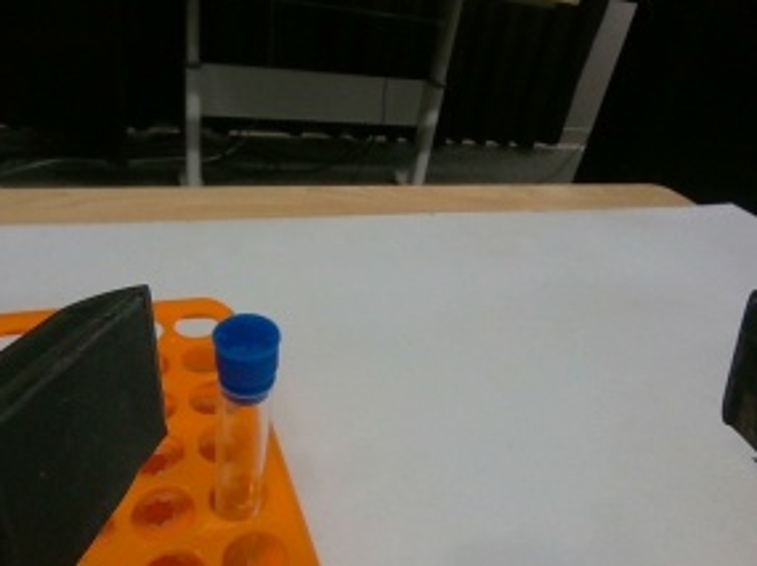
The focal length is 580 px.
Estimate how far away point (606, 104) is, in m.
1.57
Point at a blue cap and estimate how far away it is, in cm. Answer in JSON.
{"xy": [245, 336], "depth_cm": 14.4}
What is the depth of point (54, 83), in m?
1.59
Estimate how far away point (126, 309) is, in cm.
7.8
